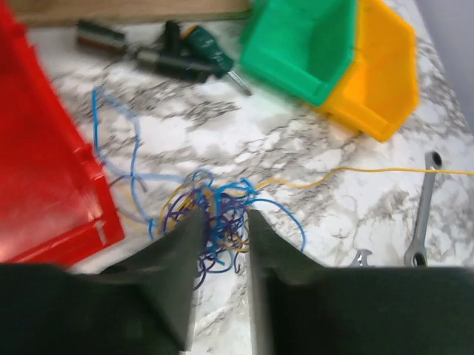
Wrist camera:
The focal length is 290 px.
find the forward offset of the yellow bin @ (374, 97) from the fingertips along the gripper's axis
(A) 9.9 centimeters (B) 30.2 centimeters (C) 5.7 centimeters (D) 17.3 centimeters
B
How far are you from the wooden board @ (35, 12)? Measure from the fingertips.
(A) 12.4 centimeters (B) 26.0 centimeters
B
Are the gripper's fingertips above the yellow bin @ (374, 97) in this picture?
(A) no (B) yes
A
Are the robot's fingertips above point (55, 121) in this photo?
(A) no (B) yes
A
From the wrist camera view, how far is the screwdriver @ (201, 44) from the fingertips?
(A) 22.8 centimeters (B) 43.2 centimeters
A
